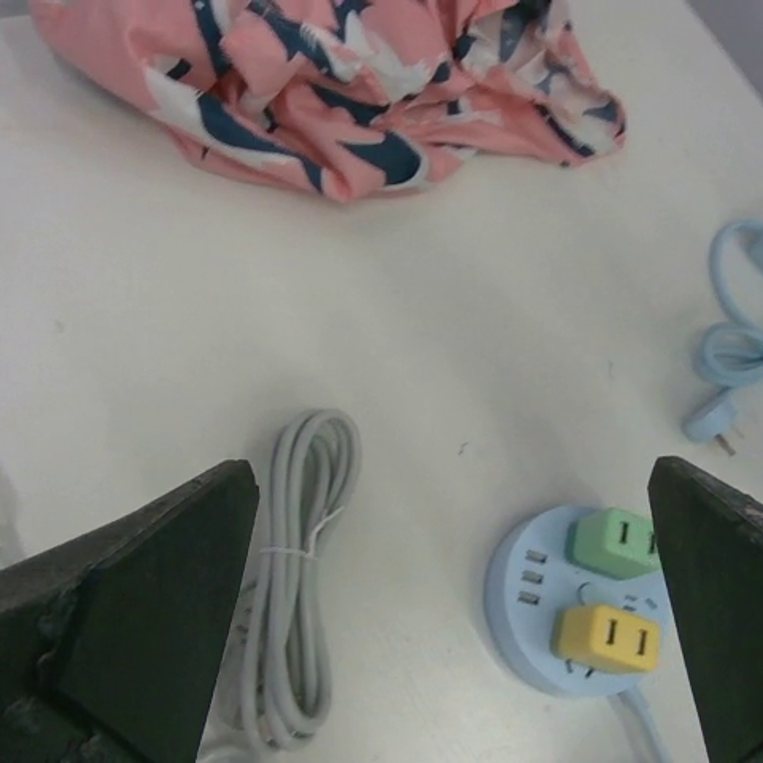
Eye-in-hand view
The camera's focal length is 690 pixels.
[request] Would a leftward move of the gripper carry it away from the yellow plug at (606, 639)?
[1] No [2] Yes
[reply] 2
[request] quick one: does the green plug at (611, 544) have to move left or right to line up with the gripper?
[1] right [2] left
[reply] 2
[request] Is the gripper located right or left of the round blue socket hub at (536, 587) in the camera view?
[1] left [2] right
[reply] 1
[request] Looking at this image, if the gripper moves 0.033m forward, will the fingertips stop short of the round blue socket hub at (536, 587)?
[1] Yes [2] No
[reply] 1
